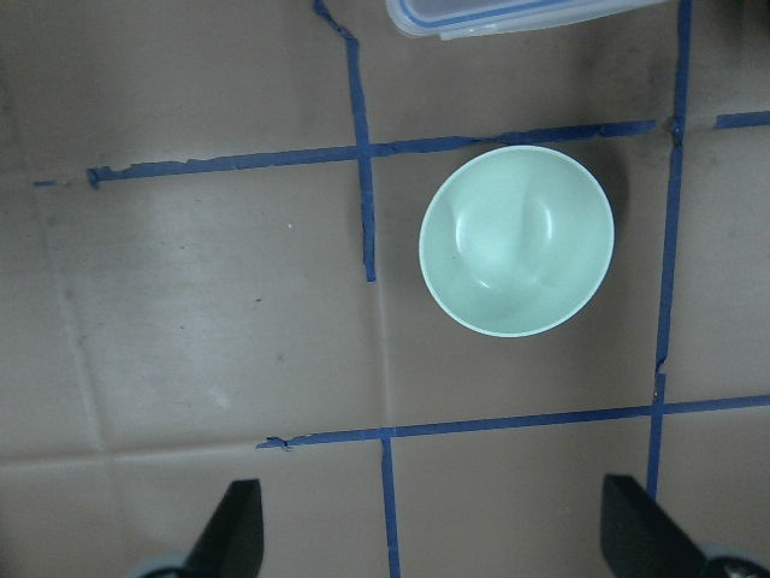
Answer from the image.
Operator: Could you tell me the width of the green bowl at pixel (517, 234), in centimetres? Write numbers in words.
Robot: thirteen centimetres
